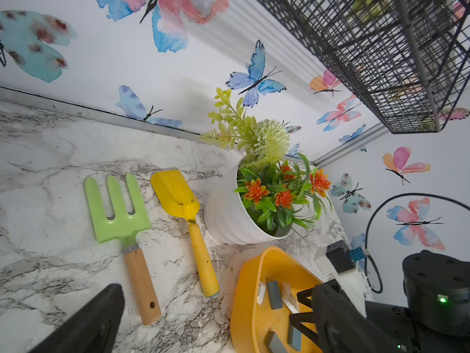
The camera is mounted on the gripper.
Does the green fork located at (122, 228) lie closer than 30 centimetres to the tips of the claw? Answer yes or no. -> yes
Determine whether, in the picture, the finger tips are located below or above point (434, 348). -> above
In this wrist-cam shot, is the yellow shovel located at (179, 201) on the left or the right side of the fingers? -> left
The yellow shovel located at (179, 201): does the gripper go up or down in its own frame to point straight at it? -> down
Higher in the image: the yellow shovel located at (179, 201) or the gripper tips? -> the yellow shovel located at (179, 201)
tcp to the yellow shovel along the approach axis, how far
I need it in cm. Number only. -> 20.2
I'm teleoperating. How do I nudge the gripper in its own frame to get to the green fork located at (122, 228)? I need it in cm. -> left: 12.7, down: 8.8 and forward: 14.9
